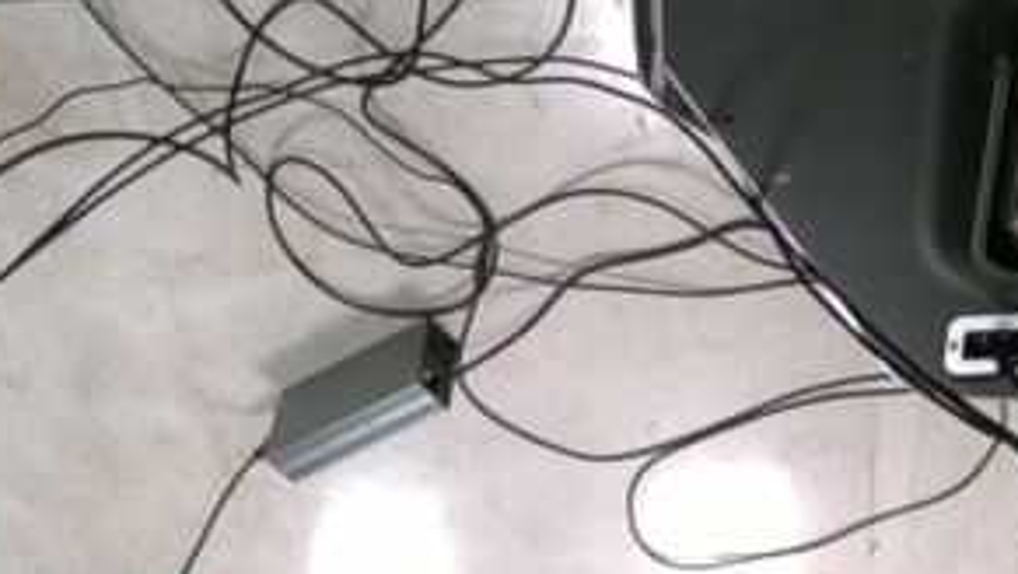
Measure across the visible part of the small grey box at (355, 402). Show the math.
Actual span ≈ 21.5 cm
Endpoints: (267, 445), (456, 353)
Span in pixels = √((456 − 267)² + (445 − 353)²) = 210 px
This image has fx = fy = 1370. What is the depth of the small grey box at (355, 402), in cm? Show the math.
Depth = focal length × actual span / span in pixels = 1370 × 21.5 / 210 = 140.3 cm
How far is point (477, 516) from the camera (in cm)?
160.1
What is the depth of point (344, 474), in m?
1.55
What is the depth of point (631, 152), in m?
1.26
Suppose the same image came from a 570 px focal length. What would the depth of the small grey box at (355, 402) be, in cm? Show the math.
Depth = focal length × actual span / span in pixels = 570 × 21.5 / 210 = 58.4 cm
